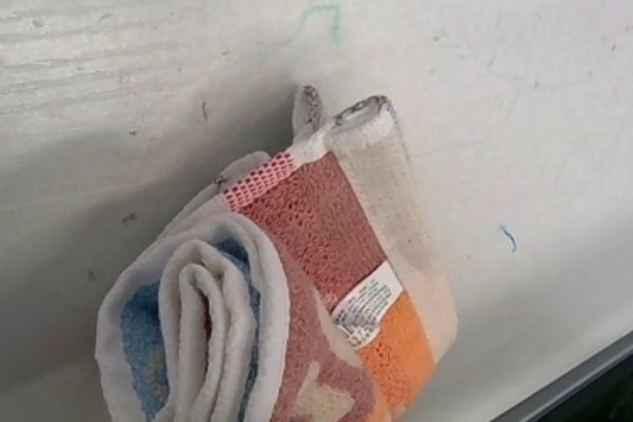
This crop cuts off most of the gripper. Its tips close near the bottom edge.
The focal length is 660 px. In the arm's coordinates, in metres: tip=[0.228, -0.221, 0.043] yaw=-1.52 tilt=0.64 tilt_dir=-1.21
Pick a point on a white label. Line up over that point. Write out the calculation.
White label: at (360, 313)
Spot straight below the gripper: (138, 337)
Offset right in the picture ≈ 0.050 m
Offset up in the picture ≈ 0.003 m
Picture right, in the arm's axes = (cos(yaw), sin(yaw)) = (cos(-1.52), sin(-1.52)) = (0.051, -0.999)
Picture up, in the arm's axes = (-sin(yaw), cos(yaw)) = (0.999, 0.051)
Move = offset right × picture right + offset up × picture up = 0.050 × (0.051, -0.999) + 0.003 × (0.999, 0.051) = (0.006, -0.050) m
Goal = tip + move = (0.228, -0.221) + (0.006, -0.050) = (0.234, -0.271) m
Length of the move = √(0.006² + (-0.050)²) = 0.050 m
Already lined up (within 0.02 m)? 0.050 ≥ 0.02, so no
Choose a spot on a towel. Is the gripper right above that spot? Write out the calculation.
Towel: at (289, 304)
Spot straight below the gripper: (138, 337)
Offset right in the picture ≈ 0.008 m
Offset up in the picture ≈ 0.038 m
Picture right, in the arm's axes = (cos(yaw), sin(yaw)) = (cos(-1.52), sin(-1.52)) = (0.051, -0.999)
Picture up, in the arm's axes = (-sin(yaw), cos(yaw)) = (0.999, 0.051)
Move = offset right × picture right + offset up × picture up = 0.008 × (0.051, -0.999) + 0.038 × (0.999, 0.051) = (0.038, -0.006) m
Goal = tip + move = (0.228, -0.221) + (0.038, -0.006) = (0.266, -0.227) m
Length of the move = √(0.038² + (-0.006)²) = 0.038 m
Lined up (within 0.02 m)? 0.038 ≥ 0.02, so no
